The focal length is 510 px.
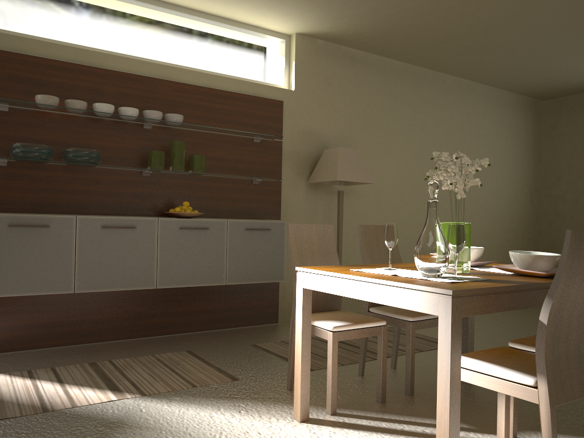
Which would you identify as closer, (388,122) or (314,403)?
(314,403)

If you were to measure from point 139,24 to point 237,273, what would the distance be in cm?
236

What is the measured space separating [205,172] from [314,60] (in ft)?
5.86

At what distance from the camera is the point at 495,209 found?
716 cm

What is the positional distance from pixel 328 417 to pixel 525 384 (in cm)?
113

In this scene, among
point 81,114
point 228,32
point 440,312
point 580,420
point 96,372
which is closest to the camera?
point 440,312

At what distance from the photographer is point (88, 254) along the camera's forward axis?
12.4 feet

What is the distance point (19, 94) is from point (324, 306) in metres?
2.78

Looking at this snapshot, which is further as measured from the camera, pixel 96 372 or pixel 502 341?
pixel 502 341

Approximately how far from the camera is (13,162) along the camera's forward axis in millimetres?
3796

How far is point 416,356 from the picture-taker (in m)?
3.95

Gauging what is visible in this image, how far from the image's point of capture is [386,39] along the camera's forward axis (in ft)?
17.6

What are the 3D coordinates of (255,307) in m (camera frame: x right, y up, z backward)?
(-0.36, -0.87, -4.96)

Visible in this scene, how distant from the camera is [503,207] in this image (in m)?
7.27

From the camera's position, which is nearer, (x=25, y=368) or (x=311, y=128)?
(x=25, y=368)

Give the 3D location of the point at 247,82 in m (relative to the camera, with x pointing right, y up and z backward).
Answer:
(-0.43, 1.33, -4.94)

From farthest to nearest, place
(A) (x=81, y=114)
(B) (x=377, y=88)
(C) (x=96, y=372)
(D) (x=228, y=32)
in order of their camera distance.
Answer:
(B) (x=377, y=88) → (D) (x=228, y=32) → (A) (x=81, y=114) → (C) (x=96, y=372)

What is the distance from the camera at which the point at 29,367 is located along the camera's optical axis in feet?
11.2

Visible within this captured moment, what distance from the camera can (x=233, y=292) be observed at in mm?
4823

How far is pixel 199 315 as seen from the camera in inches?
182

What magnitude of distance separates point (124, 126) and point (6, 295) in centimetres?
162

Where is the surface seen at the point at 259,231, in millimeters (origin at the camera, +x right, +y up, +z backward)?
(-297, -116, -4583)

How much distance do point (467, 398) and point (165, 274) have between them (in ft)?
7.94
